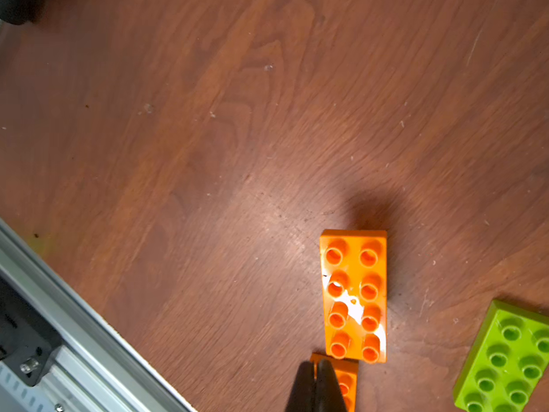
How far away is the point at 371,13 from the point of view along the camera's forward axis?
5.60 inches

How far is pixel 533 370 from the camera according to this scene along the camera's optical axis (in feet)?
0.438

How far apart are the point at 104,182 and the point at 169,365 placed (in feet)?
0.465

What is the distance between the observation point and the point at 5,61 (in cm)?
24.1

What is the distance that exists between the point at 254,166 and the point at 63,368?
0.278 metres

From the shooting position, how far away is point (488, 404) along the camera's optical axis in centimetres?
14.8

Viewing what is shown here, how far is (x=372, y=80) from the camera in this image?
14.7 cm

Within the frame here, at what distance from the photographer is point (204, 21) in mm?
178

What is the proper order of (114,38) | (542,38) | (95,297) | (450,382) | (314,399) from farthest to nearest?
(95,297)
(114,38)
(450,382)
(542,38)
(314,399)

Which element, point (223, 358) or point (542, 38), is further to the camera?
point (223, 358)

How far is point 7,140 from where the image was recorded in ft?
0.855

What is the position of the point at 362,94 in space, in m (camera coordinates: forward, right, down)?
(0.151, 0.046, -0.054)

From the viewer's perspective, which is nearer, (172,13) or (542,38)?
(542,38)

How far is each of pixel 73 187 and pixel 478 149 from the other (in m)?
0.271

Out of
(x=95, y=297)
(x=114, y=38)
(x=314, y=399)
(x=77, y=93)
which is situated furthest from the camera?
(x=95, y=297)

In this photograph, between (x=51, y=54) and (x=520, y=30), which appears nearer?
(x=520, y=30)

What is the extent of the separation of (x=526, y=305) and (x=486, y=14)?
136mm

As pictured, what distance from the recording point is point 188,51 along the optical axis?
0.186m

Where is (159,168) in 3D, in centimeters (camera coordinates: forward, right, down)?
(21.3, -7.3, -2.3)

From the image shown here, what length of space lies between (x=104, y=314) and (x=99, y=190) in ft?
0.327

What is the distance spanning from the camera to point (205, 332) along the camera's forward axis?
0.232m

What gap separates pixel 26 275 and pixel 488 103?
1.245 feet

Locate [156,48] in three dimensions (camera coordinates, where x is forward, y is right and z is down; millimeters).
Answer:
(194, -69, -88)
